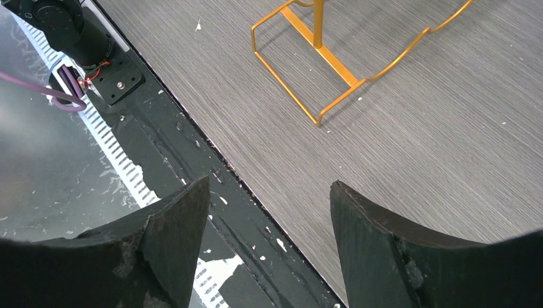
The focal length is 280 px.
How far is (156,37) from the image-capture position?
450 mm

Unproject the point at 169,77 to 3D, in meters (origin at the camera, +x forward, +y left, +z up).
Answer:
(0.428, 0.161, 0.120)

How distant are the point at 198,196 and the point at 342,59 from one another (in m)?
0.329

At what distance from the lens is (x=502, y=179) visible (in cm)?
32.3

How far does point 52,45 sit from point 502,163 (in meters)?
0.592

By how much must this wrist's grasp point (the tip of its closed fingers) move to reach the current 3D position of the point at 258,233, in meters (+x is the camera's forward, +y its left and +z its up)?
(0.202, 0.016, -0.083)

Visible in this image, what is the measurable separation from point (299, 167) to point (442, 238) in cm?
29.0

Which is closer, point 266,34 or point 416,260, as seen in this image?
point 416,260

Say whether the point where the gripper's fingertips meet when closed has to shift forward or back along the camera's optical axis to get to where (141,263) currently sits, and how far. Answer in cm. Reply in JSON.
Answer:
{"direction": "back", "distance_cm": 7.5}

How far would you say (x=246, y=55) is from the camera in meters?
0.416

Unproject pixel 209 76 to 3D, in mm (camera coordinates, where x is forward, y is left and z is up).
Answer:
(417, 96, 118)

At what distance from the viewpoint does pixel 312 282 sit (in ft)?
1.076

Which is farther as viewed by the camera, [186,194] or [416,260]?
[186,194]

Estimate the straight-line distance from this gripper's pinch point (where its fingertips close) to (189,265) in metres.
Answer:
0.055

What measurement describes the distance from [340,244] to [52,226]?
443 millimetres

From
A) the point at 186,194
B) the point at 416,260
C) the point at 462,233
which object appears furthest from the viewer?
the point at 462,233

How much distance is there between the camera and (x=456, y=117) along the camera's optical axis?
1.139 ft

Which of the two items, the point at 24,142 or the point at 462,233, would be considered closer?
the point at 462,233

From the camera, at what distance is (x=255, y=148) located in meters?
0.379

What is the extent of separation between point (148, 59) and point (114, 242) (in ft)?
1.461

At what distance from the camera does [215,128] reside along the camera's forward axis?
0.395 metres

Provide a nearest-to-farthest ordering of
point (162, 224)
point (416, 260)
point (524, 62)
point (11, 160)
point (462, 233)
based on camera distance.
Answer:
point (416, 260) → point (162, 224) → point (462, 233) → point (524, 62) → point (11, 160)

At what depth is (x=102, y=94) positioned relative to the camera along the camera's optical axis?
43.0 cm

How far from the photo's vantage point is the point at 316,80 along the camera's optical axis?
38.8 cm

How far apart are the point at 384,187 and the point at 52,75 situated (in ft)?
1.816

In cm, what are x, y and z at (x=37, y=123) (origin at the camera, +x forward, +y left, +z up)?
(44.2, 38.1, 5.1)

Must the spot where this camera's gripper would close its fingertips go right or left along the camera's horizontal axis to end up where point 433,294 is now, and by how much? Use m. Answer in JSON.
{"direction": "right", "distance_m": 0.037}
